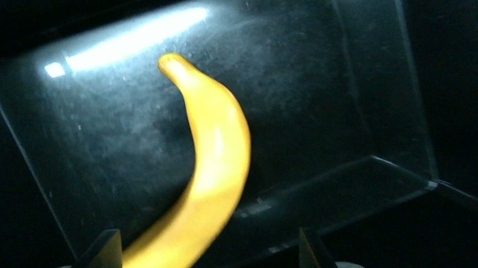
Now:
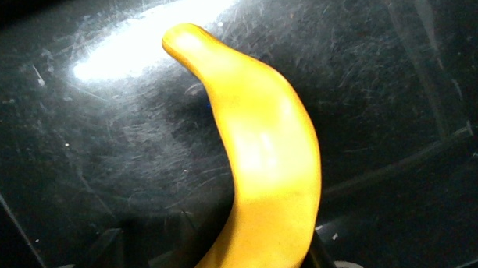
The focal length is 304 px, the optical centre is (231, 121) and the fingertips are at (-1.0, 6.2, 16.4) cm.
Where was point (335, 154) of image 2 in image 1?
[261, 143]
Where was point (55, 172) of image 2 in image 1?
[68, 145]
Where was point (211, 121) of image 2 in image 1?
[180, 117]
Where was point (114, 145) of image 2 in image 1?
[112, 129]
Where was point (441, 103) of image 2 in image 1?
[330, 113]
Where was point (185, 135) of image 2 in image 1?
[162, 125]
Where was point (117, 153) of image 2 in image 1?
[114, 135]
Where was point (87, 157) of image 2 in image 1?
[93, 137]
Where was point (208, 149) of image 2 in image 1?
[177, 135]
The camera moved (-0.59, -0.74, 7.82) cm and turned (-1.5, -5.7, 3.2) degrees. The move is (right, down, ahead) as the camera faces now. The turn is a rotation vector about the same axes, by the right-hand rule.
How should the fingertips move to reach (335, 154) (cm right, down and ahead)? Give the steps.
Same point in image 1: (261, 143)
Lens distortion: small
Without the rotation = (261, 143) rotated by (1.5, 5.7, -3.2) degrees = (293, 133)
Shift in x = 293 − 335 = -42 px
Pixels from centre = 293 − 231 = 62 px
Depth = (focal length × move right − pixels from centre × move ahead) / shift = (304 × (-0.59) − 62 × 7.82) / (-42) = (-179.36 − 484.84) / (-42) = -664.2 / (-42) = 15.8 cm
Right of the camera = (x − centre x) × depth / focal length = (335 − 231) × 15.8 / 304 = 5.4 cm
Down from the camera = (y − centre y) × depth / focal length = (154 − 121) × 15.8 / 304 = 1.7 cm
Offset = (right, down, depth) − fingertips = (5.4, 1.7, 15.8) − (-1.0, 6.2, 16.4) = (6.4, -4.5, -0.6) cm
Between the fingers? no
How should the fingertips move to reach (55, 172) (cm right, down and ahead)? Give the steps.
Same point in image 1: (68, 145)
Lens distortion: small
Without the rotation = (68, 145) rotated by (1.5, 5.7, -3.2) degrees = (107, 144)
Shift in x = 107 − 55 = 52 px
Pixels from centre = 107 − 231 = -124 px
Depth = (focal length × move right − pixels from centre × move ahead) / shift = (304 × (-0.59) − (-124) × 7.82) / 52 = (-179.36 − (-969.68)) / 52 = 790.32 / 52 = 15.2 cm
Right of the camera = (x − centre x) × depth / focal length = (55 − 231) × 15.2 / 304 = -8.8 cm
Down from the camera = (y − centre y) × depth / focal length = (172 − 121) × 15.2 / 304 = 2.5 cm
Offset = (right, down, depth) − fingertips = (-8.8, 2.5, 15.2) − (-1.0, 6.2, 16.4) = (-7.8, -3.7, -1.2) cm
Between the fingers? no
